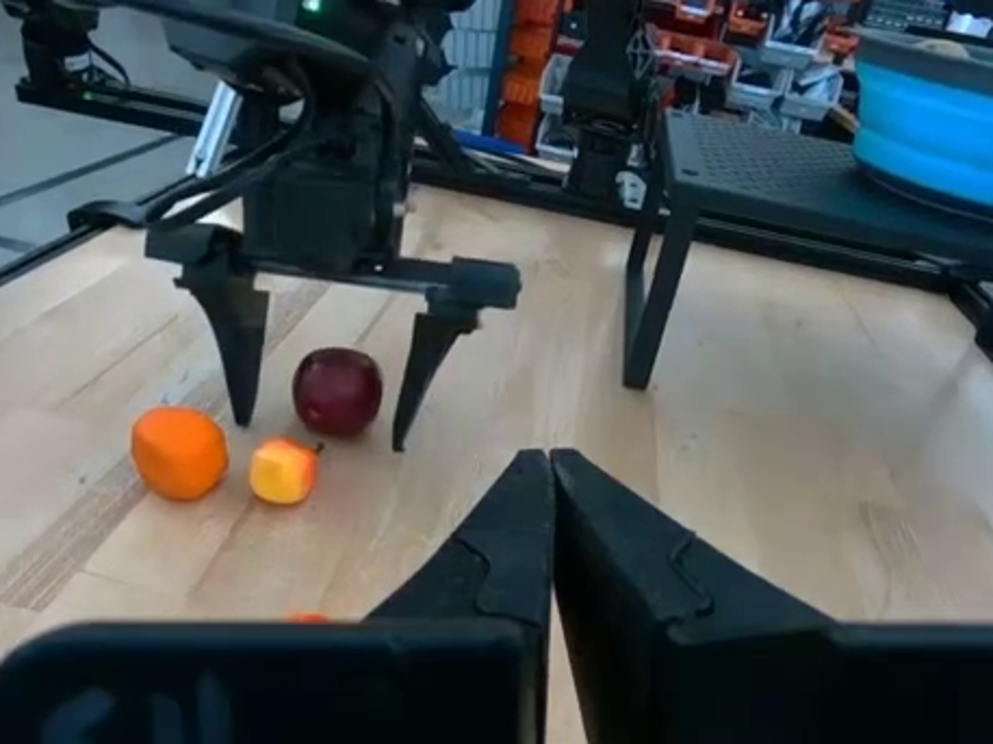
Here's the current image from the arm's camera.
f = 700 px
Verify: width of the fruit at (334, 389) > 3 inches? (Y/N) N
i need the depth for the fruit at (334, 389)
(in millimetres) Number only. 341
